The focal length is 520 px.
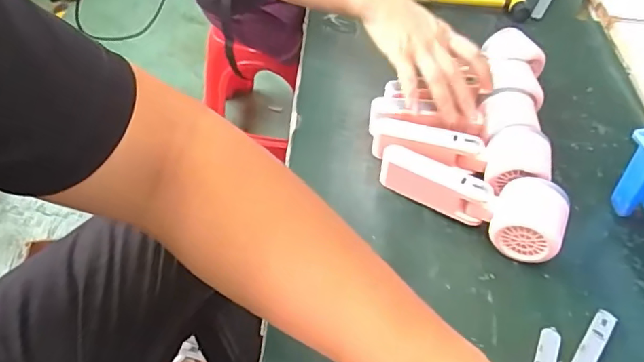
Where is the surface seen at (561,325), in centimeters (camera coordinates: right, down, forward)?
(19.4, 11.7, 42.3)

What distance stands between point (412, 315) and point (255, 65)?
41.39 inches

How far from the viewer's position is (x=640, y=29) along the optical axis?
0.683 meters

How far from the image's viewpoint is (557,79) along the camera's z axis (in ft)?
2.140

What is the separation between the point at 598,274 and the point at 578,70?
308mm

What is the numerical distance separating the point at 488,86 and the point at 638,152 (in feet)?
0.491

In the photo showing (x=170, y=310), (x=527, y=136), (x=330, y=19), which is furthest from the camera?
(x=330, y=19)

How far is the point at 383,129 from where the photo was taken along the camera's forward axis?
512 mm

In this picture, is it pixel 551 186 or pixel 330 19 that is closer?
pixel 551 186

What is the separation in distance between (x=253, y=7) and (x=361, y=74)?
1.503 feet

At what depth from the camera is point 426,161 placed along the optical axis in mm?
480

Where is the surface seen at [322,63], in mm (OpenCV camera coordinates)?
(0, -147, 651)

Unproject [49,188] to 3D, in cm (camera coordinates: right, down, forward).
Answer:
(-14.4, 0.4, 27.5)

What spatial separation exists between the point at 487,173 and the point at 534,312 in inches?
5.30

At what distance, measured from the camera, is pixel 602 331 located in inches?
16.44

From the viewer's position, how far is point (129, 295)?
0.535m

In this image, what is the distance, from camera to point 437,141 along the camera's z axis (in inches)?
19.76

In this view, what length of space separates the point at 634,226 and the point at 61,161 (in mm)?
490

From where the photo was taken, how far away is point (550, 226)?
43.6cm

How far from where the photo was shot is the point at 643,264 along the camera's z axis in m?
0.469

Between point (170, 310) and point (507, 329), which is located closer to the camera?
point (507, 329)

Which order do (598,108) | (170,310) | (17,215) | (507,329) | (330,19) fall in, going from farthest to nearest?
(17,215) > (330,19) > (598,108) > (170,310) > (507,329)

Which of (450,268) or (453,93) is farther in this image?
(453,93)
